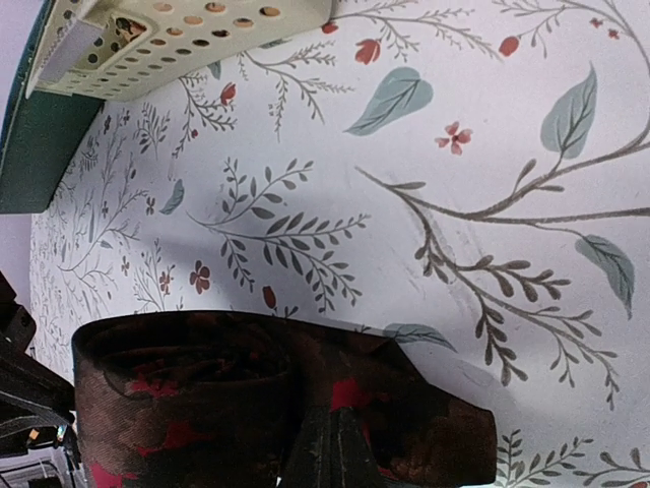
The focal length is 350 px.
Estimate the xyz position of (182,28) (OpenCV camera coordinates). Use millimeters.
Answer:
(-62, -92, 121)

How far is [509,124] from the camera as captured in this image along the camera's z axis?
0.091 metres

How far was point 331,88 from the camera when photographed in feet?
0.413

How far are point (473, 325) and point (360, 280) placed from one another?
4.1 cm

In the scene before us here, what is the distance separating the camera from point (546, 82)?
3.30 inches

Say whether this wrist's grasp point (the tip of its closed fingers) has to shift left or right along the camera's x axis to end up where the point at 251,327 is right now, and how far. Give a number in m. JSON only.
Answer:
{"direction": "left", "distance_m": 0.028}

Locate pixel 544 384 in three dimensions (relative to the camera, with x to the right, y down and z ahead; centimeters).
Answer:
(6.5, 4.2, 8.3)

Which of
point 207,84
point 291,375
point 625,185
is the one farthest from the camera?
point 207,84

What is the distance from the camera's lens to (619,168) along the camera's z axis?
7.3cm

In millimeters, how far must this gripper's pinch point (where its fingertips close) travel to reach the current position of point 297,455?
28

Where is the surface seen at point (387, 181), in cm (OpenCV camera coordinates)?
(2.0, -2.0, 11.3)

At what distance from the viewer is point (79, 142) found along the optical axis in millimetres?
298

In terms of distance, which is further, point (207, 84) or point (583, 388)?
point (207, 84)

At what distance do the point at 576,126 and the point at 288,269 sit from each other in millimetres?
113

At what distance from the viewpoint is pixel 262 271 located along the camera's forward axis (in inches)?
5.62

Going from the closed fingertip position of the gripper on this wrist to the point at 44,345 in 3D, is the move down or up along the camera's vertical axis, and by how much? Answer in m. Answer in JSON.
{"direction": "down", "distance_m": 0.115}

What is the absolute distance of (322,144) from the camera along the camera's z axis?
0.128m

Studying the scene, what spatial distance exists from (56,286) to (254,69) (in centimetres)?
38.7

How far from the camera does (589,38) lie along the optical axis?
0.074 metres

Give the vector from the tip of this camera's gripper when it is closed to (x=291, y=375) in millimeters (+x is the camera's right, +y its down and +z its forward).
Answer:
(-13, -9, 13)

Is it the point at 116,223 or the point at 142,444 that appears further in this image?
the point at 116,223

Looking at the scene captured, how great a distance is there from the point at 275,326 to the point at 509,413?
8.4 centimetres

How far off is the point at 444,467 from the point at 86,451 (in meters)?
0.109

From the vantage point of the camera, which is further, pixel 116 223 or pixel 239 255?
pixel 116 223

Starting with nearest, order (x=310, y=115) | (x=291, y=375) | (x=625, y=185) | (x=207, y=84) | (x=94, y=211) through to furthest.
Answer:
(x=625, y=185)
(x=291, y=375)
(x=310, y=115)
(x=207, y=84)
(x=94, y=211)

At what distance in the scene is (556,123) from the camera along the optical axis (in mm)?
83
